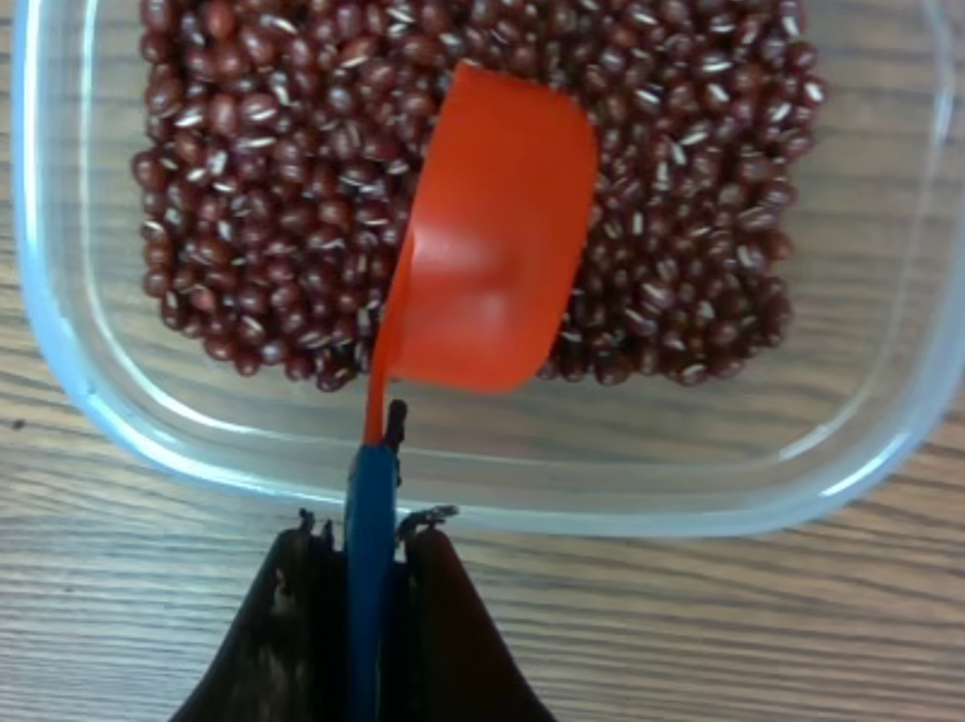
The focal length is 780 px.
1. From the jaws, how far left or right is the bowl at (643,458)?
right 6.9 centimetres
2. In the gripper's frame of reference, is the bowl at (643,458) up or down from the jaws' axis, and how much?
down 6.0 centimetres
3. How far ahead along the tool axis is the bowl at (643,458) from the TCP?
~10.2 centimetres
